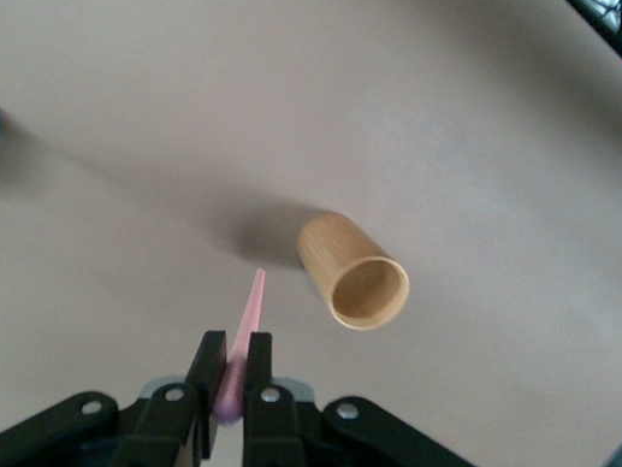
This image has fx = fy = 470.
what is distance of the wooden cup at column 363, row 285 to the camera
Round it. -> 20 inches
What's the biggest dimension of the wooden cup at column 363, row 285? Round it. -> 6 inches
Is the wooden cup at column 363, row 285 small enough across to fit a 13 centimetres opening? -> Yes
